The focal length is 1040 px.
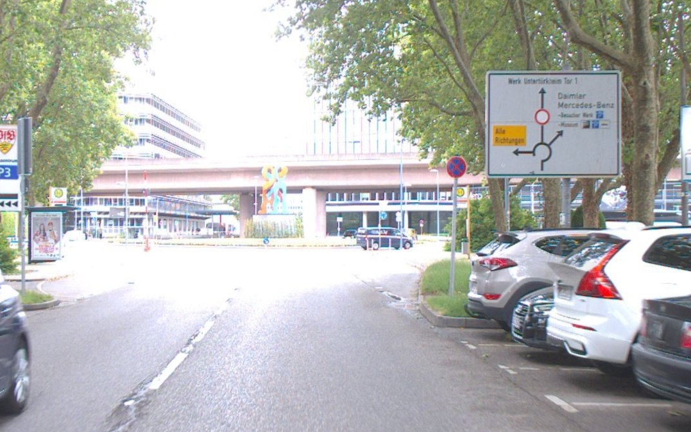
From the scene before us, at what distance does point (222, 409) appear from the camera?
8.92 metres

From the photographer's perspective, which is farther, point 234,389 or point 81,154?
point 81,154

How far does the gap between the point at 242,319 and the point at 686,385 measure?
439 inches

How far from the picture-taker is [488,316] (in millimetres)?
15143

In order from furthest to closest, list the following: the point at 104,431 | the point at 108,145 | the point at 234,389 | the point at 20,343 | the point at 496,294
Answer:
the point at 108,145 > the point at 496,294 > the point at 234,389 > the point at 20,343 > the point at 104,431

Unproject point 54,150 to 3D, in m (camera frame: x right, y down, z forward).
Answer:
(-18.30, -3.93, 64.70)

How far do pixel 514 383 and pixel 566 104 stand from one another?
9718 mm

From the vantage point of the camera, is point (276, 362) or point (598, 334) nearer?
point (598, 334)

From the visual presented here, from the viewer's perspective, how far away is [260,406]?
30.3 ft

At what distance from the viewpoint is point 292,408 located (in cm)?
906

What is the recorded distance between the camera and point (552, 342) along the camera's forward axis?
11370 millimetres

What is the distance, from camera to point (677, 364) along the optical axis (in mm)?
8007

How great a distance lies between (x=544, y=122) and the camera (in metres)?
19.6

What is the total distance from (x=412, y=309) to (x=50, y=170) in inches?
1859

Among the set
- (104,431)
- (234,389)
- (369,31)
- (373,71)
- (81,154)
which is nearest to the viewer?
(104,431)

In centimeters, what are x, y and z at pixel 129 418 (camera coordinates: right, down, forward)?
(-181, 162, 862)

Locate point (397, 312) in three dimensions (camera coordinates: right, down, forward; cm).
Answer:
(101, 179, 2008)

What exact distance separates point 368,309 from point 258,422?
12522 millimetres

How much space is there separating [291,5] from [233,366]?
20.6m

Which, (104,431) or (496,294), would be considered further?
(496,294)

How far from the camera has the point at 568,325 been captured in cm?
1073

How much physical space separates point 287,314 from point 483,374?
845cm

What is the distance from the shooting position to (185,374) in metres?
11.2
